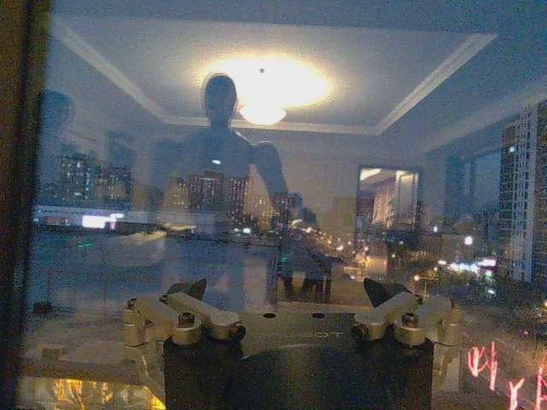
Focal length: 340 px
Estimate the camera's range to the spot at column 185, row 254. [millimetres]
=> 322 millimetres
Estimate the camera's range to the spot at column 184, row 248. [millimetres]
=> 324 millimetres
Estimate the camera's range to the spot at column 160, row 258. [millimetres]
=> 320 millimetres
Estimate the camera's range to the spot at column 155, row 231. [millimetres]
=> 324 millimetres
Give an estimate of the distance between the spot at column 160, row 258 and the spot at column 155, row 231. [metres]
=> 0.026 metres
